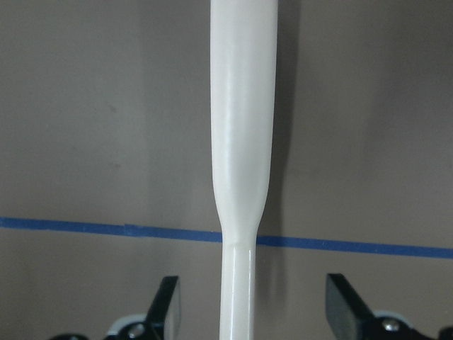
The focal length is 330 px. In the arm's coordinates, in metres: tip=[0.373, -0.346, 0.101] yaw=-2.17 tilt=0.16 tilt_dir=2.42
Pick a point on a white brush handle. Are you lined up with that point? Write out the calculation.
White brush handle: pixel (243, 24)
Where the gripper would land: (247, 234)
Offset right in the image ≈ -0.003 m
Offset up in the image ≈ 0.130 m
Image right, in the arm's axes = (cos(yaw), sin(yaw)) = (cos(-2.17), sin(-2.17)) = (-0.564, -0.826)
Image up, in the arm's axes = (-sin(yaw), cos(yaw)) = (0.826, -0.564)
Move = offset right · image right + offset up · image up = -0.003 · (-0.564, -0.826) + 0.130 · (0.826, -0.564) = (0.109, -0.071) m
New position = tip + move = (0.373, -0.346) + (0.109, -0.071) = (0.482, -0.417) m
Distance to move = √(0.109² + (-0.071)²) = 0.130 m
Lined up (within 0.02 m)? 0.130 ≥ 0.02, so no
